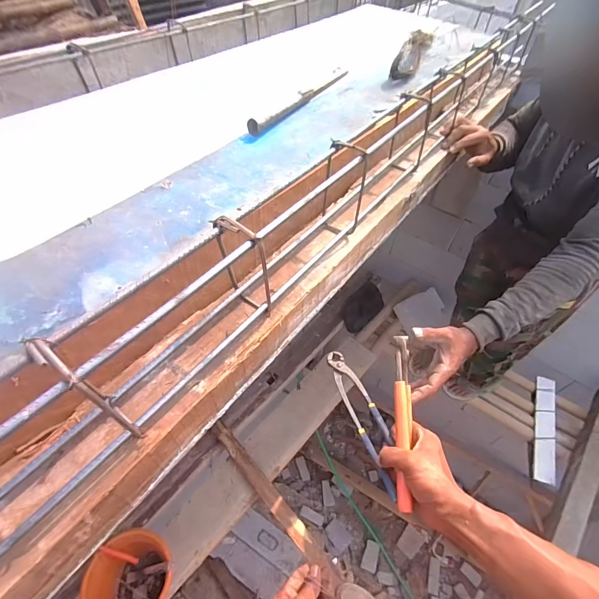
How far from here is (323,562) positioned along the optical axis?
3.978 ft

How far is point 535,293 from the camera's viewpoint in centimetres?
66.8

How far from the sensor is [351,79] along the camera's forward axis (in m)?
0.848

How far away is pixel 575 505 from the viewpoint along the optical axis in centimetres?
126.5

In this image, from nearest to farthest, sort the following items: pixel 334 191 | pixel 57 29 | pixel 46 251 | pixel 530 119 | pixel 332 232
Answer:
pixel 46 251 → pixel 332 232 → pixel 334 191 → pixel 530 119 → pixel 57 29

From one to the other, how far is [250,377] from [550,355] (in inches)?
81.24

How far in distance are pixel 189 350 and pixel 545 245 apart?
3.214ft

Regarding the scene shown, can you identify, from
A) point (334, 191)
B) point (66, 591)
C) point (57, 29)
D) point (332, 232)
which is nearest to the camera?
point (332, 232)

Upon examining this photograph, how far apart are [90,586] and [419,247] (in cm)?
190.8

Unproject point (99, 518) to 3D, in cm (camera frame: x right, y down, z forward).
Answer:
(-20.9, 22.9, 37.0)

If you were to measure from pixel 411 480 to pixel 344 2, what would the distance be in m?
1.545

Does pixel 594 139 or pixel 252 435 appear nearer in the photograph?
pixel 594 139

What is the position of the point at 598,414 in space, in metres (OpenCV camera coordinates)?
(1.260, 0.486, 1.493)

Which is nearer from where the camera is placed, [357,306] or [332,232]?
[332,232]

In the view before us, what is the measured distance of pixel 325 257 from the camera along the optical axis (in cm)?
59.2

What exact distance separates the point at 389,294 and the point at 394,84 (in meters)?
1.428

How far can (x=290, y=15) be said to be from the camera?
1131 mm

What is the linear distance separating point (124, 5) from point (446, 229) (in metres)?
2.150

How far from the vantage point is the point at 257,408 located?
1545mm

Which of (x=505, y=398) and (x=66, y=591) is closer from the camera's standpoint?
(x=66, y=591)

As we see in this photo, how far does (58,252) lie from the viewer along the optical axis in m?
0.438

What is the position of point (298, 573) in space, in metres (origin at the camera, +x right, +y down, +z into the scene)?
(-0.002, 0.405, 0.524)

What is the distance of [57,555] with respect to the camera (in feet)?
1.123
